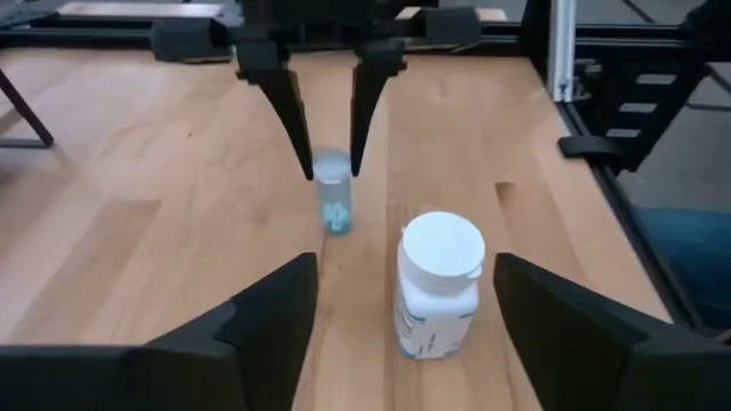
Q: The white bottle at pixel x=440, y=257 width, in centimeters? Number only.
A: 3.9
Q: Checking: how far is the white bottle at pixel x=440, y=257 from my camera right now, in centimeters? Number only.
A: 16.7
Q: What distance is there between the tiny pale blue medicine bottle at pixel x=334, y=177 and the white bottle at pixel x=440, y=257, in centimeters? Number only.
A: 9.8
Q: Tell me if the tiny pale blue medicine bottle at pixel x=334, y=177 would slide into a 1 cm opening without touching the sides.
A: Nope.
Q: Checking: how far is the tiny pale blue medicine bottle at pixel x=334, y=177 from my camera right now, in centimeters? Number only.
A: 23.8
